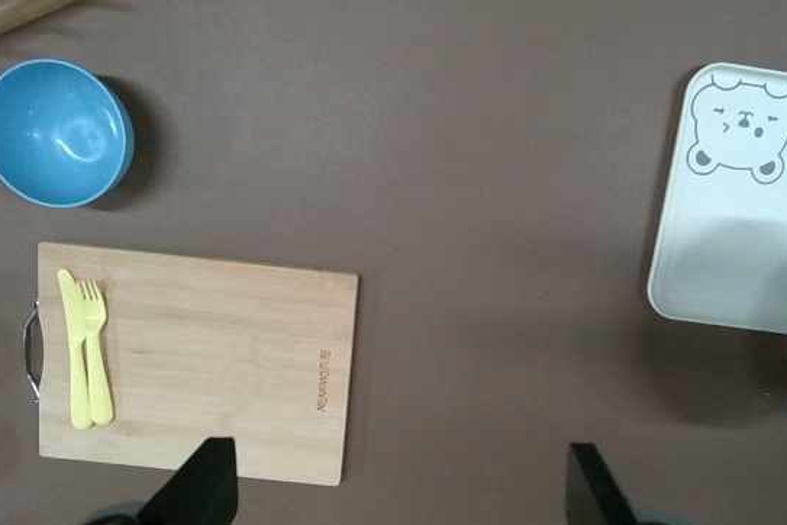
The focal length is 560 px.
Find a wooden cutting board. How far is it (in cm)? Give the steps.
Location: (222, 348)
Edge pixels: (44, 349), (348, 380)
Apparent size = sqrt((348 - 44)^2 + (380 - 349)^2) = 306 px
Actual size ≈ 32.3 cm
Distance from the camera = focal length * actual size / apparent size = 560 * 32.3 / 306 = 59.1 cm
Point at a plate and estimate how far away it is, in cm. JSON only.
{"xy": [783, 174], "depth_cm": 58.2}
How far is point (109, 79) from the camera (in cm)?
55.9
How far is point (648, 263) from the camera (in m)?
0.597
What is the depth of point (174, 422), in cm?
60.3
